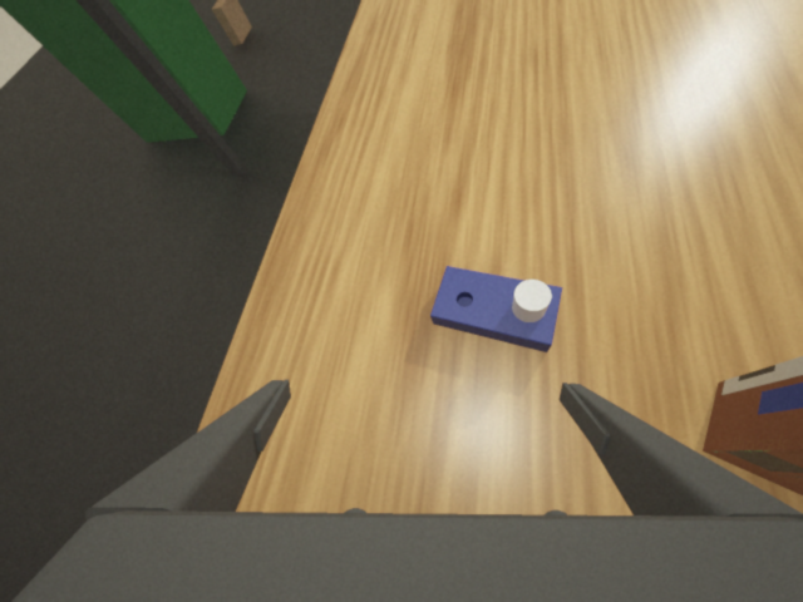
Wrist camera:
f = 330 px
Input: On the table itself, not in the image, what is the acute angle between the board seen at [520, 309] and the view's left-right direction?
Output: Approximately 20°
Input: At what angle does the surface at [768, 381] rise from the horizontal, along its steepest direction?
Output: Approximately 90°
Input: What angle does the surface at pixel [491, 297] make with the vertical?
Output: Approximately 90°
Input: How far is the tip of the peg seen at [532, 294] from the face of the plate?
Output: Approximately 0.015 m
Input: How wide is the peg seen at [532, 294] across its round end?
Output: Approximately 0.016 m
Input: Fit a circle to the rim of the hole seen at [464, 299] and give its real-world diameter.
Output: Approximately 0.009 m
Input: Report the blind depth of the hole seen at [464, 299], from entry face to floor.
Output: Approximately 0.006 m
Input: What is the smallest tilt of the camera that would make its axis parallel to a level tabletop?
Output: Approximately 62°
